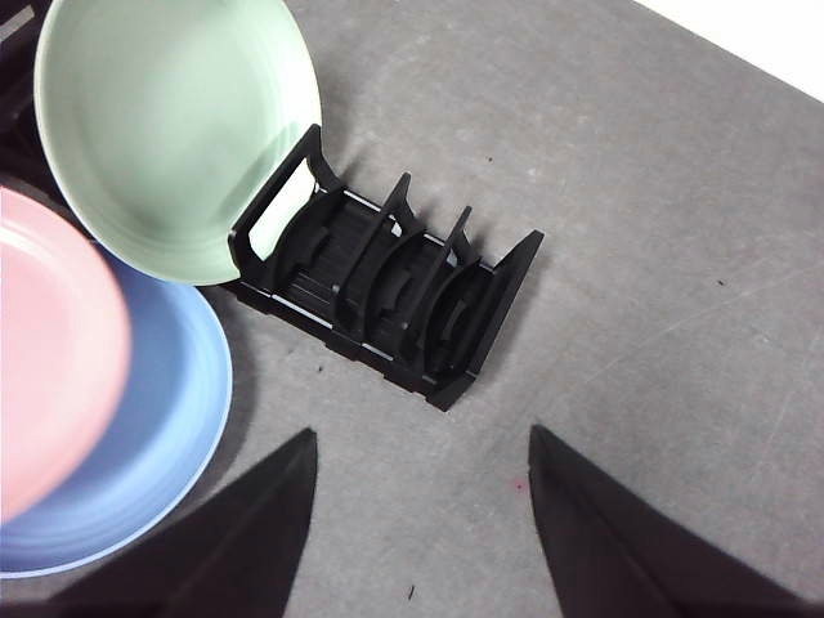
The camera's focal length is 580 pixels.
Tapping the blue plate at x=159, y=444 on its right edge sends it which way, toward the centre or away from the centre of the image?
away from the centre
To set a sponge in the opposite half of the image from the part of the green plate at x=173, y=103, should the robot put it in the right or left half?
right
